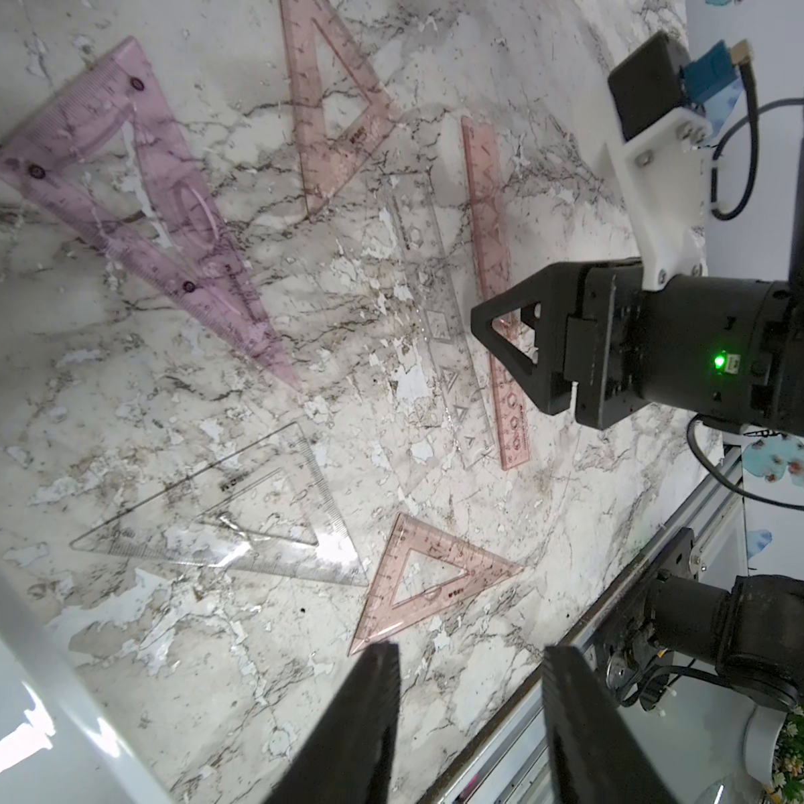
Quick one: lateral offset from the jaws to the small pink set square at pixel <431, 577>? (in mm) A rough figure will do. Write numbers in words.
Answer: left by twenty-two millimetres
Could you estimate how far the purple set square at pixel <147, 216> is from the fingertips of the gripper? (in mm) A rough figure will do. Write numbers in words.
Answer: one hundred eighty-three millimetres
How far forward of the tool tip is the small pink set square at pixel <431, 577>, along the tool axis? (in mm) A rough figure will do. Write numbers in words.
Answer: one hundred thirty-one millimetres
